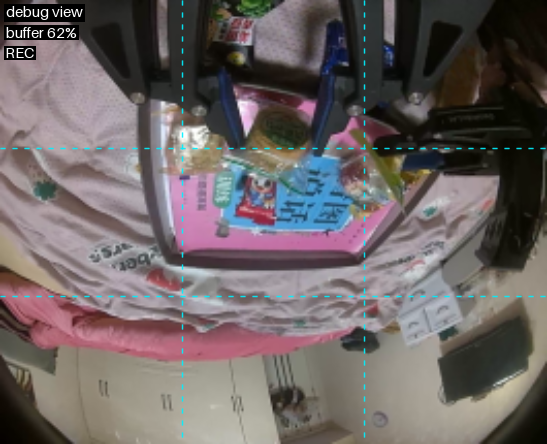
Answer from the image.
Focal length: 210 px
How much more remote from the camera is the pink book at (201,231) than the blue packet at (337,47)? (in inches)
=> 5.1 inches.
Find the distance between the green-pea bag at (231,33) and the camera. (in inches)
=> I'd estimate 3.6 inches.
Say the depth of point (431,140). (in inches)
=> Roughly 4.5 inches.
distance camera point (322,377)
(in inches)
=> Estimated at 91.8 inches.
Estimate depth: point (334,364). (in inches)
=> It's 86.3 inches away.
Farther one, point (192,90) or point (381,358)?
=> Point (381,358), by depth.
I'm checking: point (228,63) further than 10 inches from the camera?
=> no
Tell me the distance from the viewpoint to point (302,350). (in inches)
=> 108.3 inches.
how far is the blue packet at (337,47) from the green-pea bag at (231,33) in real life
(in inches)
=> Approximately 2.9 inches.
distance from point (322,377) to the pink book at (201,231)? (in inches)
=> It's about 134.8 inches.
